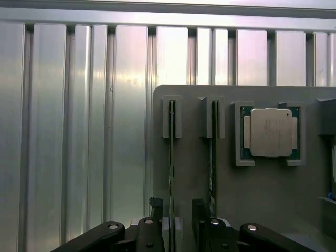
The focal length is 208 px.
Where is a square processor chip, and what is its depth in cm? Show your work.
Location: (270, 132)
Edges: (271, 108), (271, 157)
Size in pixels = 157 − 108 = 49 px
Actual size ≈ 4.3 cm
Distance from the camera = focal length × actual size / size in pixels = 208 × 4.3 / 49 = 18.3 cm
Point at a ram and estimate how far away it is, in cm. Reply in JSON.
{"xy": [172, 157], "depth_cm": 17.3}
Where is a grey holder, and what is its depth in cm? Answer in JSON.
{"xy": [263, 210], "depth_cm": 19.3}
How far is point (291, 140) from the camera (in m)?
0.182
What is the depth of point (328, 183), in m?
0.196
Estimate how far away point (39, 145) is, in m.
0.197
